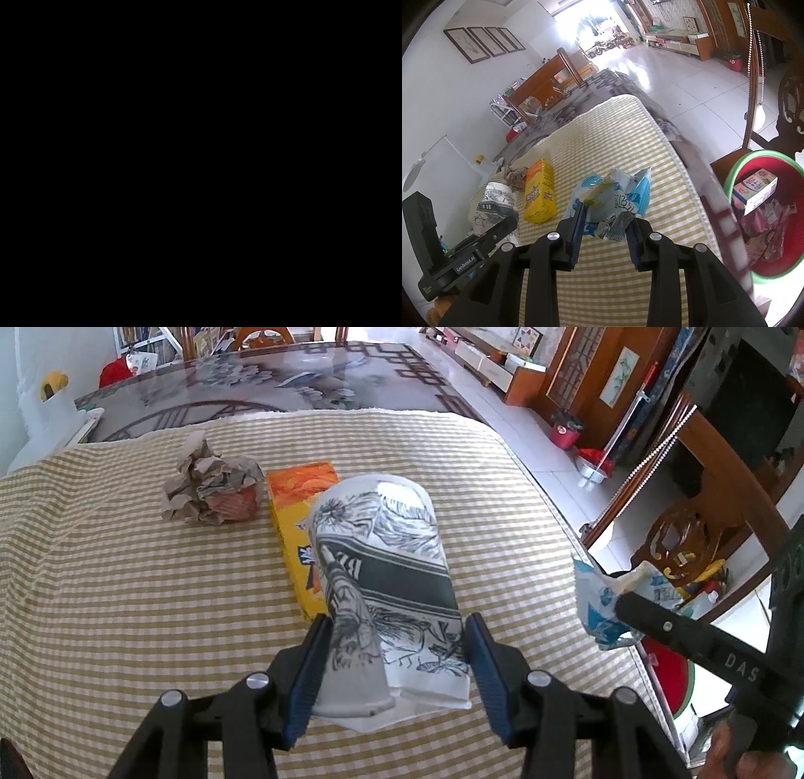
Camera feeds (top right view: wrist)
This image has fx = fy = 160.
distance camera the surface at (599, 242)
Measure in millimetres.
187 millimetres

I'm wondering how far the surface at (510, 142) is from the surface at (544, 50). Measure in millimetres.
3179 millimetres

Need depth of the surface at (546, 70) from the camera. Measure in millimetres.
606 millimetres

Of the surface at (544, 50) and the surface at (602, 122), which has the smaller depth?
the surface at (602, 122)

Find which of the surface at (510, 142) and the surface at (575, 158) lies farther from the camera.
the surface at (510, 142)

